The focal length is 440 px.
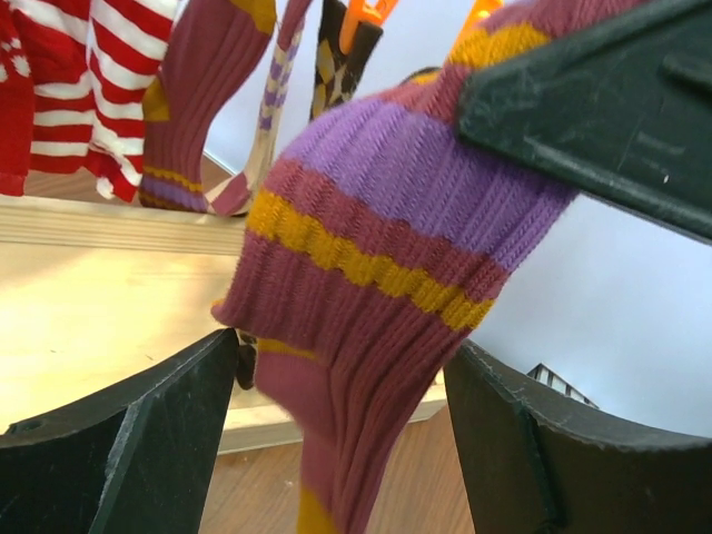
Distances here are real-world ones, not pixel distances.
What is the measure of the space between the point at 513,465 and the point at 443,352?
0.028m

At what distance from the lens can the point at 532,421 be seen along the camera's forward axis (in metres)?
0.077

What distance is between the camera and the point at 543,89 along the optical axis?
74 mm

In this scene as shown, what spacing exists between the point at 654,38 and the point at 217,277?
0.454 m

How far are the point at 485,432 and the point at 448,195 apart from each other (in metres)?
0.056

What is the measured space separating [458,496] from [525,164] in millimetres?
431

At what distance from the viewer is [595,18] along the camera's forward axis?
7.2 cm

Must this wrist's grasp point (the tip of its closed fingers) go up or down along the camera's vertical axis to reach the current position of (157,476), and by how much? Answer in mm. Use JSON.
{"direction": "down", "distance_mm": 19}

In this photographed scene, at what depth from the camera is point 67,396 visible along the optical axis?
1.102 feet

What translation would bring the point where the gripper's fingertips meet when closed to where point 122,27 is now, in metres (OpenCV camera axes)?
(-0.147, -0.181, 0.127)

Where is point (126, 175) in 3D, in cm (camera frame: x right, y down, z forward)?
(-20.0, -8.1, 36.3)

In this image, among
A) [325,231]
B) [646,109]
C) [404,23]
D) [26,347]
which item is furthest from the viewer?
[404,23]

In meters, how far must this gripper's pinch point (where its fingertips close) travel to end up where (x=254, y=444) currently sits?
0.266

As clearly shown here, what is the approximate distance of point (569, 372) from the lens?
0.593 m

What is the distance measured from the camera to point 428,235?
0.295ft

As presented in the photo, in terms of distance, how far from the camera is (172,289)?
0.440m

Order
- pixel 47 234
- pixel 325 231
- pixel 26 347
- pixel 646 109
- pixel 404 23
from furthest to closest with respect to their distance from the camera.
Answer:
1. pixel 404 23
2. pixel 47 234
3. pixel 26 347
4. pixel 325 231
5. pixel 646 109

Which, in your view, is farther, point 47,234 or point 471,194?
point 47,234

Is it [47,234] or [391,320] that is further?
[47,234]

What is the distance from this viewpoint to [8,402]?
1.042 ft

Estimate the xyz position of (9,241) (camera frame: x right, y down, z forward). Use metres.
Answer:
(-0.329, -0.027, 0.399)

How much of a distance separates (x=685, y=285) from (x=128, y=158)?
56.8cm

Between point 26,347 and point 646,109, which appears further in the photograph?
point 26,347

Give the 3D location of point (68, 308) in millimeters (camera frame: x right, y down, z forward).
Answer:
(-262, 34, 381)

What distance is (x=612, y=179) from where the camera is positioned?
7.8 centimetres

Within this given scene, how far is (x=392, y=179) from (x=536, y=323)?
1.789ft

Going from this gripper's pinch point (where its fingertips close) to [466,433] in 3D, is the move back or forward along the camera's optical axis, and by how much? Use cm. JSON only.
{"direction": "back", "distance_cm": 3.1}
